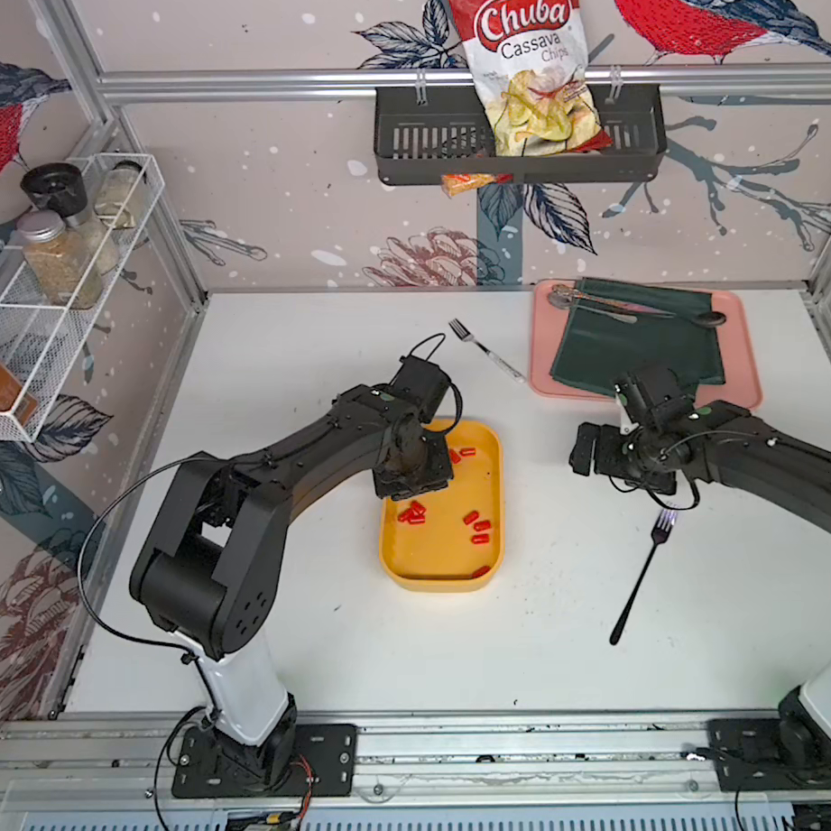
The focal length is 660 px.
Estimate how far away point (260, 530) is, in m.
0.479
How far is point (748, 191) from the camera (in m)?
1.153
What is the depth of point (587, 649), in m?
0.831
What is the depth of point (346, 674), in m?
0.839
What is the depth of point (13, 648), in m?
0.799
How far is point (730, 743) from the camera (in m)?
0.750
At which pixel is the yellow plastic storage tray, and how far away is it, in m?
(449, 539), 0.917 m
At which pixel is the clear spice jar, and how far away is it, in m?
(121, 187), 0.877 m
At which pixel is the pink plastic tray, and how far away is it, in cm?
(739, 390), 107.9 cm
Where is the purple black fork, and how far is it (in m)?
(665, 522), 0.928 m
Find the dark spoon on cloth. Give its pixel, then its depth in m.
(567, 295), 1.206 m
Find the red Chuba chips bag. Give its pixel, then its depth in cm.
(522, 23), 83.0 cm
